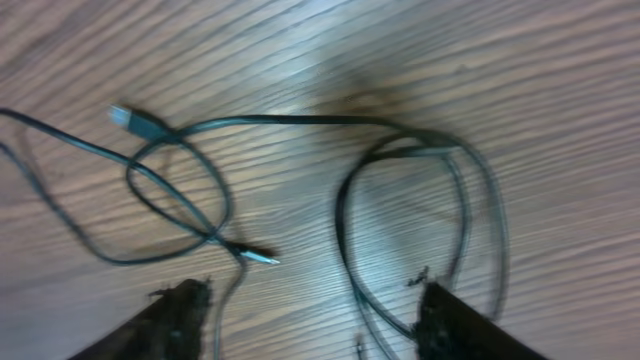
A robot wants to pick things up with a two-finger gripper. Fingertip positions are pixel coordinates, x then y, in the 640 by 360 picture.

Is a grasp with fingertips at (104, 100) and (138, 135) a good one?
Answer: No

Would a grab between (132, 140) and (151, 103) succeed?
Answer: Yes

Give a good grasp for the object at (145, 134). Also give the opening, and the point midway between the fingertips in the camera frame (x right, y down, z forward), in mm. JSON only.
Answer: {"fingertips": [[133, 143], [153, 101]], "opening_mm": 37, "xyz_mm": [-125, -40, 232]}

